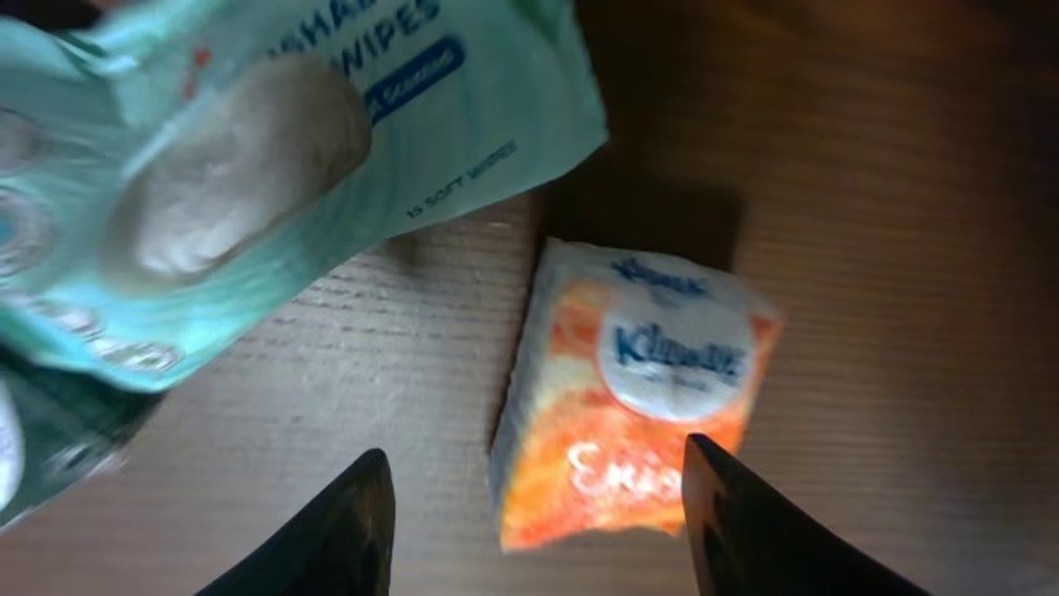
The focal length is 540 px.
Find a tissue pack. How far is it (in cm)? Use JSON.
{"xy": [637, 389], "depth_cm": 10.6}
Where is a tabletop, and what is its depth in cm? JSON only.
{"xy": [927, 197], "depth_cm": 14.6}
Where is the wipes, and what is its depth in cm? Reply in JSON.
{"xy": [283, 149], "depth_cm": 7.9}
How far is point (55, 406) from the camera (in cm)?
10.1
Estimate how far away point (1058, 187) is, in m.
0.152
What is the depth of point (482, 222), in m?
0.126
